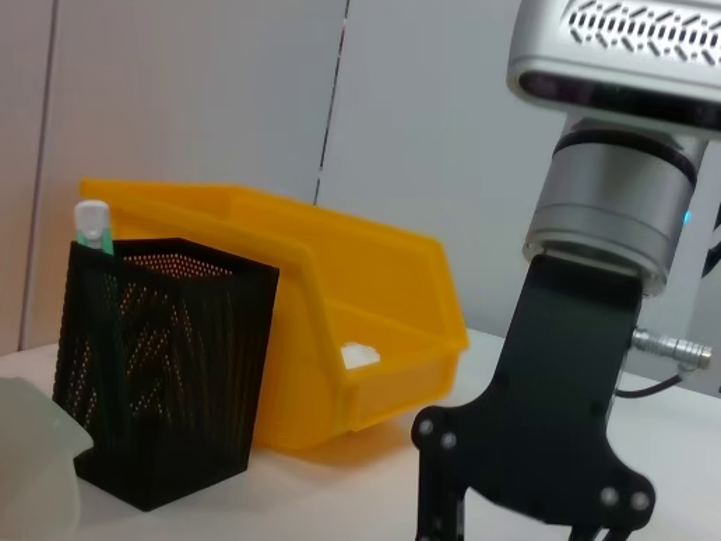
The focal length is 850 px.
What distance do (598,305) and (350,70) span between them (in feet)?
2.098

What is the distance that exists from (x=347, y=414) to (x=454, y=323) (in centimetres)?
12.3

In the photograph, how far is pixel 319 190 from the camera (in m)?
0.903

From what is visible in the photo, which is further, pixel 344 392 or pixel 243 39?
pixel 243 39

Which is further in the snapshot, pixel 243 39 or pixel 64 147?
pixel 243 39

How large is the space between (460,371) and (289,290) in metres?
0.277

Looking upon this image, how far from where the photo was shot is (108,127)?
0.587m

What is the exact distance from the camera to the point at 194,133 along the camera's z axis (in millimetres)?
677

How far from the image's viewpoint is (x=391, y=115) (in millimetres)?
869

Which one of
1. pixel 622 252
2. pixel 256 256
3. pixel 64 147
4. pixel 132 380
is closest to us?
pixel 622 252

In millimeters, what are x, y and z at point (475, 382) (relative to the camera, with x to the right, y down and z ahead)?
(90, 87, 662)

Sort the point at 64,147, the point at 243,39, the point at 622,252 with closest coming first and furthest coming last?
the point at 622,252 → the point at 64,147 → the point at 243,39

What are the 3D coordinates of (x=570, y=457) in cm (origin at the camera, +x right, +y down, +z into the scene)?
(6.7, 5.9, 26.9)

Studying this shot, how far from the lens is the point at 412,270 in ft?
1.786

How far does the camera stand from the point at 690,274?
80.8 cm

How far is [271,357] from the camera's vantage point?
45.8 centimetres

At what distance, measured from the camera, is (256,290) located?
41.2 cm

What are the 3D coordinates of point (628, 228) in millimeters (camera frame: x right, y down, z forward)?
(86, -14, 274)

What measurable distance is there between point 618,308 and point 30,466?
0.228 meters

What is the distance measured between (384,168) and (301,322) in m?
0.460

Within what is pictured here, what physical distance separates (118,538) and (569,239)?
22.7 centimetres

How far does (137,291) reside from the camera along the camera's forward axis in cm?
38.0

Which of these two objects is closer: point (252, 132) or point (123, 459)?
point (123, 459)
